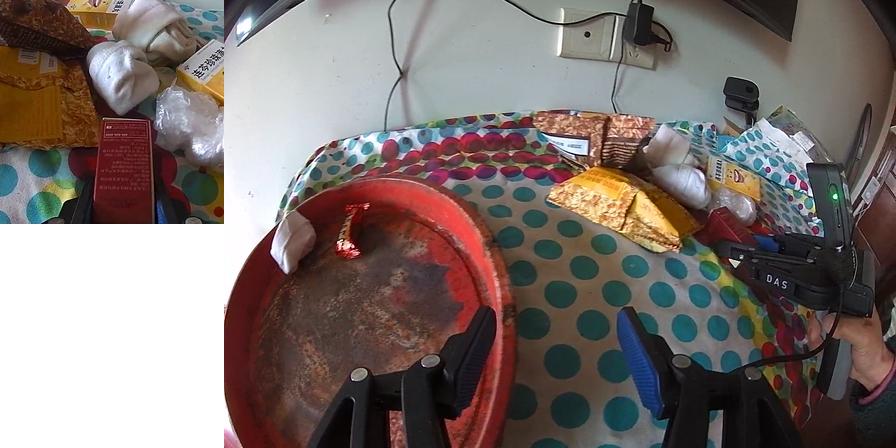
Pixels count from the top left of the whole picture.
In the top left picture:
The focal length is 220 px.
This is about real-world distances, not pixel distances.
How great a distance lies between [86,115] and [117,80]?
0.115 feet

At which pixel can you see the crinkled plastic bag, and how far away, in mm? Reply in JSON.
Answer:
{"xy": [202, 134], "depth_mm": 118}

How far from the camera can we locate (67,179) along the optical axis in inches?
5.15

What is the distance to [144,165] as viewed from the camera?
0.104m

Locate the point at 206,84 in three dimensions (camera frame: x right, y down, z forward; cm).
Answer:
(6.6, -2.0, 14.1)

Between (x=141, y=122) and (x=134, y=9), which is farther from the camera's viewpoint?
(x=134, y=9)

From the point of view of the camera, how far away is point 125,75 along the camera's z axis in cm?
13.8

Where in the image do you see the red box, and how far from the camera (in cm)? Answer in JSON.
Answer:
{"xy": [124, 169], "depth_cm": 10.4}

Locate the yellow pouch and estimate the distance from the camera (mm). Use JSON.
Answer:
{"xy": [7, 105], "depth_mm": 142}

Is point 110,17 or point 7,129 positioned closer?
point 7,129

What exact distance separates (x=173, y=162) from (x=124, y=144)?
1.73 inches

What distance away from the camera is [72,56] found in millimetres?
195

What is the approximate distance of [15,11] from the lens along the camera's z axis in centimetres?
14.5

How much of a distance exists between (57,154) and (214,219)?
0.362 ft

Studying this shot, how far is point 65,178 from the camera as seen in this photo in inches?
5.19

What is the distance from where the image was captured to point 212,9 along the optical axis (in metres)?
0.305

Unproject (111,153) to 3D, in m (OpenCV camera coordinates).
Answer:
(0.000, 0.021, 0.110)

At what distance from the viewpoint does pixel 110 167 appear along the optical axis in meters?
0.105

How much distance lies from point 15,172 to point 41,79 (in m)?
0.074

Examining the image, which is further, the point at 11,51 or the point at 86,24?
the point at 86,24
